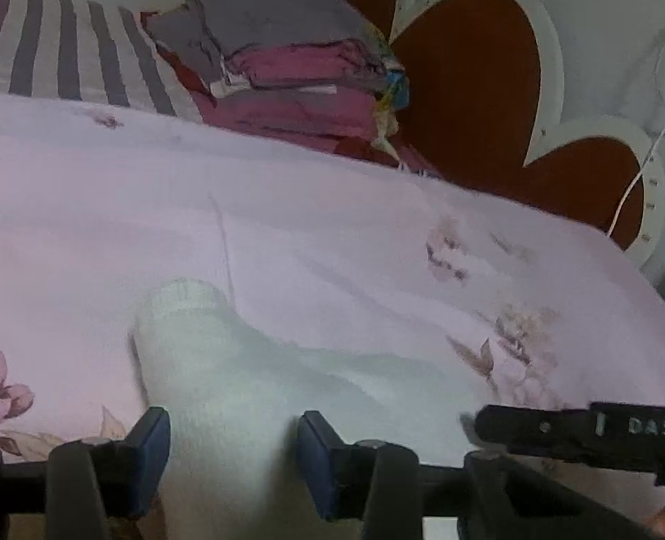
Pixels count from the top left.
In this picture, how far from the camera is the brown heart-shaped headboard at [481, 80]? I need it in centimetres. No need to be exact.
Close to 138 cm.
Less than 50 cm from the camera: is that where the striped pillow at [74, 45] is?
No
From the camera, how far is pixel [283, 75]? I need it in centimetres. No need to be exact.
Close to 125 cm.
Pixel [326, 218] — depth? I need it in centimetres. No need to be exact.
42 cm or so.
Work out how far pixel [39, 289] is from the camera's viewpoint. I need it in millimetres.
I'd say 220 mm.
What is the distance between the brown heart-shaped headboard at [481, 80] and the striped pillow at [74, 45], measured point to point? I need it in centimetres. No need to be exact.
Somewhere around 110 cm.
